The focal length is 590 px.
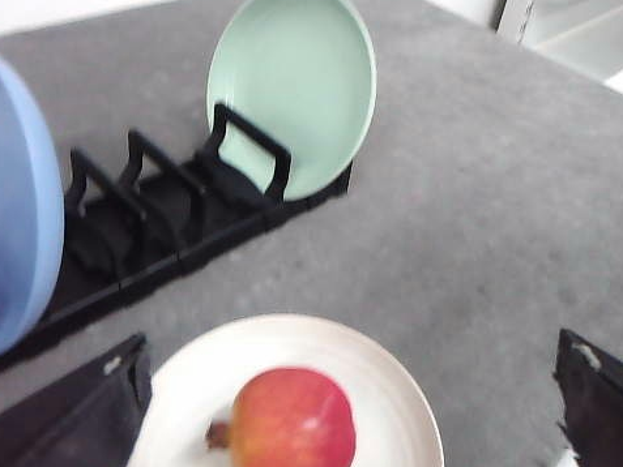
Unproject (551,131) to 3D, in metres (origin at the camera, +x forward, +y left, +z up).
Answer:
(0.764, -0.319, 0.136)

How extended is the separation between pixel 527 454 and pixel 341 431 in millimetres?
155

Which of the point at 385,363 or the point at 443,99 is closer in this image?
the point at 385,363

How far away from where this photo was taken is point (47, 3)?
0.81m

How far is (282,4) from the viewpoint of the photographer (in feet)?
1.89

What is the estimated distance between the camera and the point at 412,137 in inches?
28.18

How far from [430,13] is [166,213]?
2.258ft

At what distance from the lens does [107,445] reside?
0.11 m

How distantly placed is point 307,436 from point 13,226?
0.25 metres

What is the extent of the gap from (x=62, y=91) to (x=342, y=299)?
424 millimetres

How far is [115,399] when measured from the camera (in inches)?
4.23

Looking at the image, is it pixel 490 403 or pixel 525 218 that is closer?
pixel 490 403

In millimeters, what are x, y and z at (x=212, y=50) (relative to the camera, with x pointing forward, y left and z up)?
(818, 136, 252)

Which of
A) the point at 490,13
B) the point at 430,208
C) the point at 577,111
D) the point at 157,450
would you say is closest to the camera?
the point at 157,450

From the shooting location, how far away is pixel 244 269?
53.1cm

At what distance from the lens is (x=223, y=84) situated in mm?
616

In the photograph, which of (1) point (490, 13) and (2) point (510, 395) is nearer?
(2) point (510, 395)

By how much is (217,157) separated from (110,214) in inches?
4.66

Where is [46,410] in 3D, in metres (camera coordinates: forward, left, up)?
(0.096, 0.040, -0.027)

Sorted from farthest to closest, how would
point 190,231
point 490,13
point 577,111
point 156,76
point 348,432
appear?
point 490,13 > point 577,111 > point 156,76 > point 190,231 > point 348,432

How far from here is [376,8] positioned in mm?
1002

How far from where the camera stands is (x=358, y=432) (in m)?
0.42

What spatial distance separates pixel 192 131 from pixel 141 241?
23.9cm
